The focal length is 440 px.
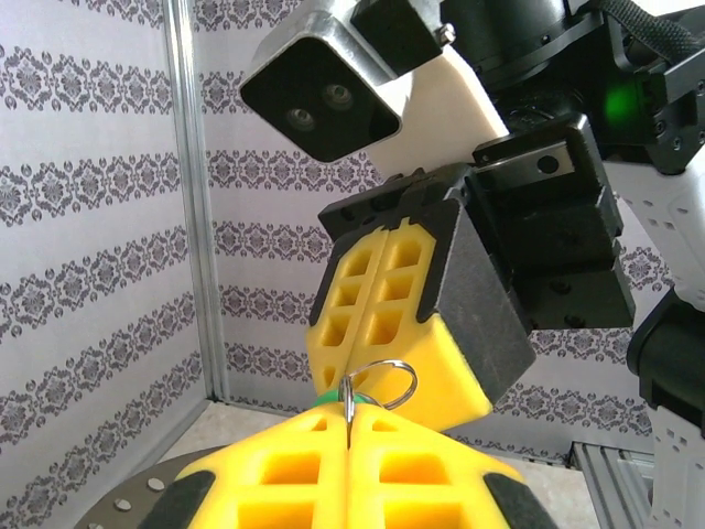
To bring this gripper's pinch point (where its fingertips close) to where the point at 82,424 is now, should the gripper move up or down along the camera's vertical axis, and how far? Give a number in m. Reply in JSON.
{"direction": "down", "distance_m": 0.202}

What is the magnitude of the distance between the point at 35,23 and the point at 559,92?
0.621 meters

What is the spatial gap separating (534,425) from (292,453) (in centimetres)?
85.3

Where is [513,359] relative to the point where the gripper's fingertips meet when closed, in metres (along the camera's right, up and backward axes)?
(0.050, 0.006, -0.037)

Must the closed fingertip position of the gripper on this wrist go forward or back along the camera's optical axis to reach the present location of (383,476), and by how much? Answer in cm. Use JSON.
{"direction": "back", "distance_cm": 2.1}

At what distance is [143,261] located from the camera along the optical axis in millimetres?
742

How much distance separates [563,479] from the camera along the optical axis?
70.6cm

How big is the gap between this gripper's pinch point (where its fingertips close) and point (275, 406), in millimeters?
916

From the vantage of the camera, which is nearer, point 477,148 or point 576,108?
point 477,148

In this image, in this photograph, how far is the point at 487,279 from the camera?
12.7 cm

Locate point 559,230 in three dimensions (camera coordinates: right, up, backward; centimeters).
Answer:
(6.7, 1.2, -13.6)

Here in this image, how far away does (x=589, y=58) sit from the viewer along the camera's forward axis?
0.196 m

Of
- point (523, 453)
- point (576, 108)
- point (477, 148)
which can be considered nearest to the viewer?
point (477, 148)

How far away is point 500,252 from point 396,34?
76 mm

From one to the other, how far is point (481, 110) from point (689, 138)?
0.131m

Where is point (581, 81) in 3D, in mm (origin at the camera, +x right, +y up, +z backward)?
(112, 89, -203)

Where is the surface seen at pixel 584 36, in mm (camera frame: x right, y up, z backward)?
(108, 104, -193)

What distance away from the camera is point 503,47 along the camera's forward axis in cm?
17.3

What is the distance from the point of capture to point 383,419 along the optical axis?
8.3 cm

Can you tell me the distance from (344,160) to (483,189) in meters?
0.630

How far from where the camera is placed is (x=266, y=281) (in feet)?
2.851

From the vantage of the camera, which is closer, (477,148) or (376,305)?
(376,305)

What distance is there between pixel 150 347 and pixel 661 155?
78.6 cm

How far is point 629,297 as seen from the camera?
138 mm

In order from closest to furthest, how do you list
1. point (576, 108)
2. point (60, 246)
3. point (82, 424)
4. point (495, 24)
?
point (495, 24), point (576, 108), point (60, 246), point (82, 424)

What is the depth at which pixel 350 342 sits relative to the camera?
12.5 centimetres
